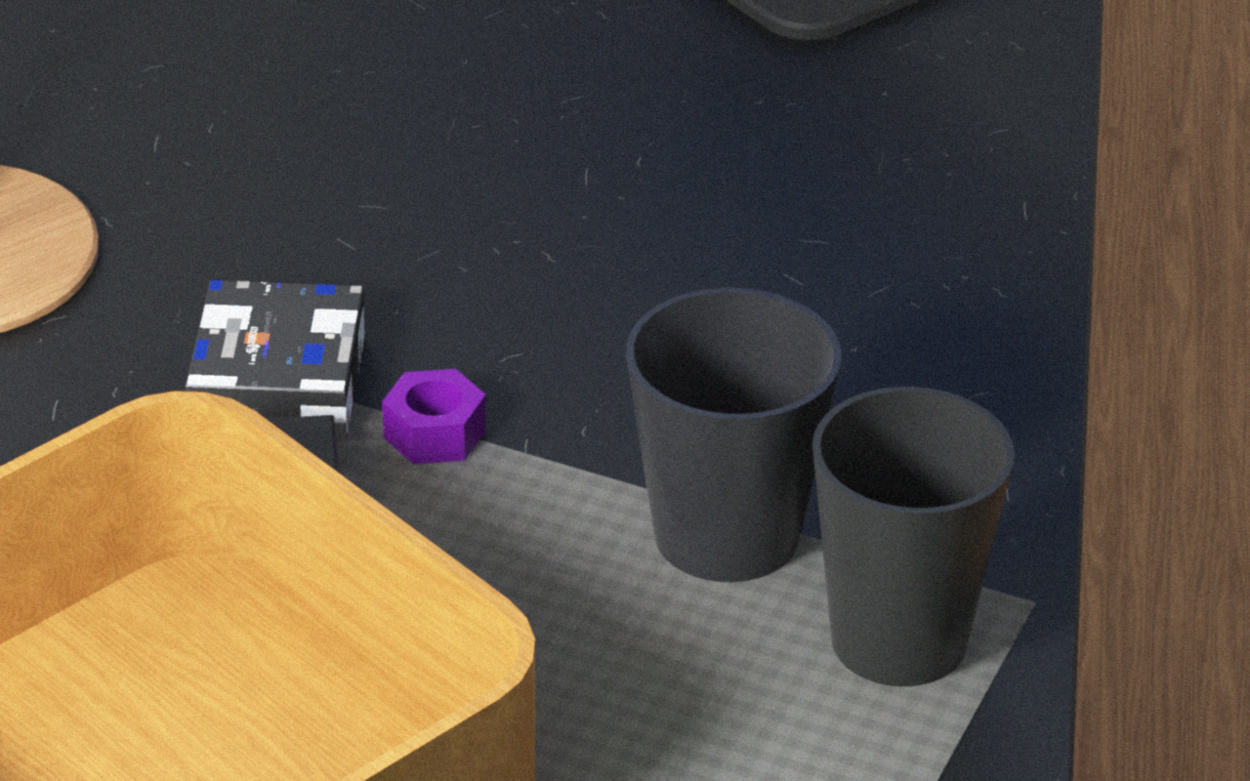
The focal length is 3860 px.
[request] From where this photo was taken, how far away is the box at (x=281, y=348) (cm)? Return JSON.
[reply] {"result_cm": 167}
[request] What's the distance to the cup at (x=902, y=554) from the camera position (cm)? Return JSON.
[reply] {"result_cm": 149}
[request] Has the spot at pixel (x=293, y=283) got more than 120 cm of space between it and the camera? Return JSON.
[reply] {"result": true}
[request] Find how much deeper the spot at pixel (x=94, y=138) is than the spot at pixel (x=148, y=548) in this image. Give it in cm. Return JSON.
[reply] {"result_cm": 26}
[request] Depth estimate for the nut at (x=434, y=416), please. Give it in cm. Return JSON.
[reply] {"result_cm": 165}
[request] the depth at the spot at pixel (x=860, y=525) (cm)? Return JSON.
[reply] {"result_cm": 149}
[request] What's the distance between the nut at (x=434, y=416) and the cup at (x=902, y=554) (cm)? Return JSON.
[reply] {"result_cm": 25}
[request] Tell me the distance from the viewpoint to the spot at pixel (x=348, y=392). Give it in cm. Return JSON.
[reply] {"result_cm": 166}
